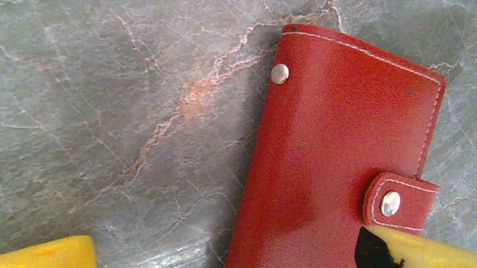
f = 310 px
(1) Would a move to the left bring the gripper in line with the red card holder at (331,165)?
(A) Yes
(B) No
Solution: B
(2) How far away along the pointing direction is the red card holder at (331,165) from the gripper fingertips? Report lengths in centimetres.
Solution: 2.0 cm
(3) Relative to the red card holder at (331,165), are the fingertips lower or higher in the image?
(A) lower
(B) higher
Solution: A
